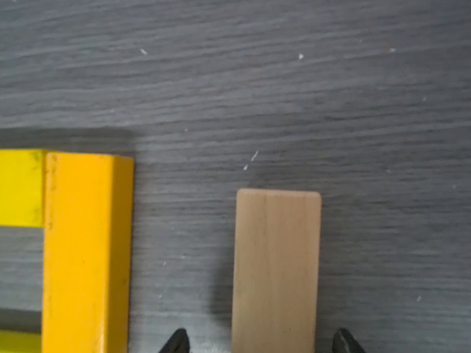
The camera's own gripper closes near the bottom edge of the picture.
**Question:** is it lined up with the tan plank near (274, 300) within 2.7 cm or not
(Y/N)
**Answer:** Y

